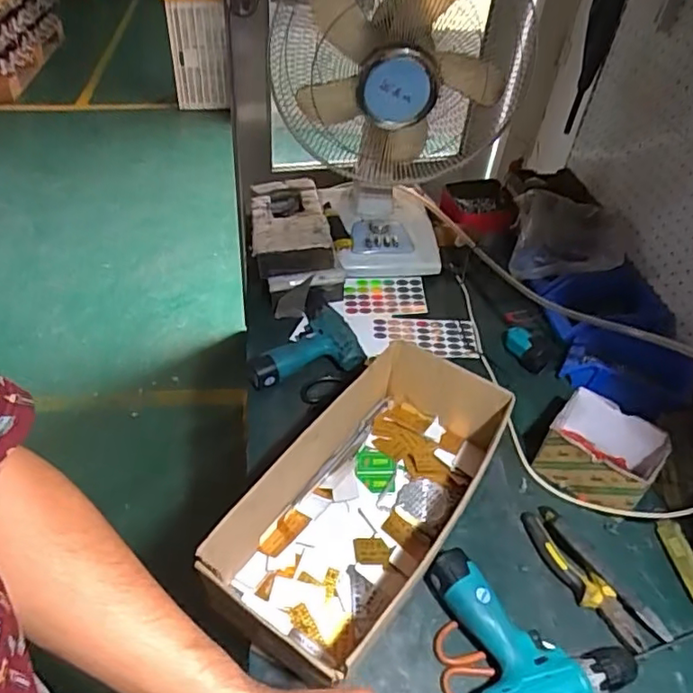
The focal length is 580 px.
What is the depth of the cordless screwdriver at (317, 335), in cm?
102.2
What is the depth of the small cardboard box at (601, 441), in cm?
82.2
